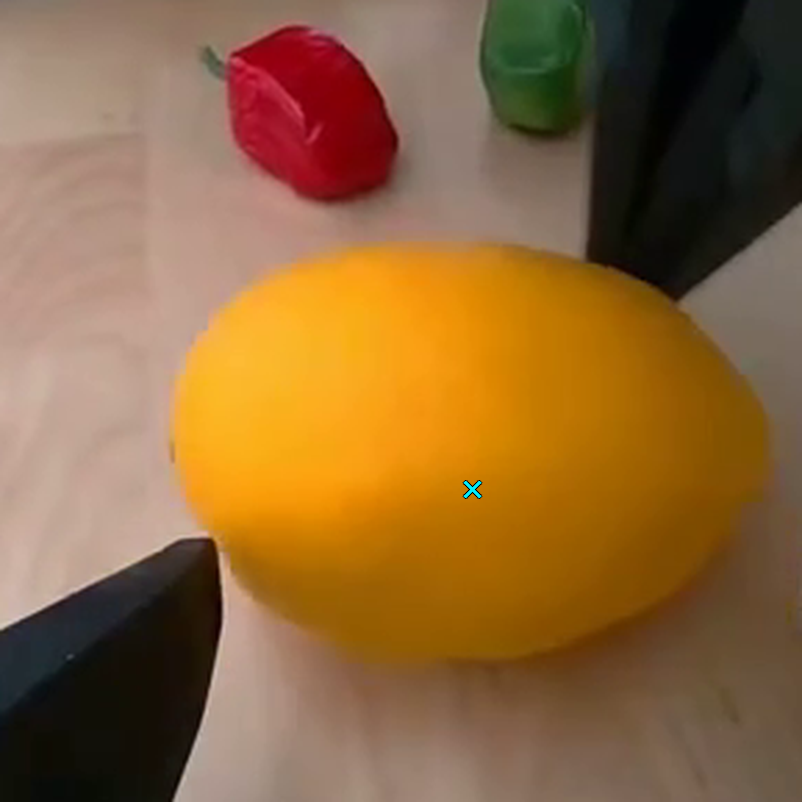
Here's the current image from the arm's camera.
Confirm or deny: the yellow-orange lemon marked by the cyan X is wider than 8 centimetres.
nope
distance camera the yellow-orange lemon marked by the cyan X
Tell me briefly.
Maybe 9.1 centimetres.
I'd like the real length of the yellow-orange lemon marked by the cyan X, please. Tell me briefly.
Probably 7.1 centimetres.
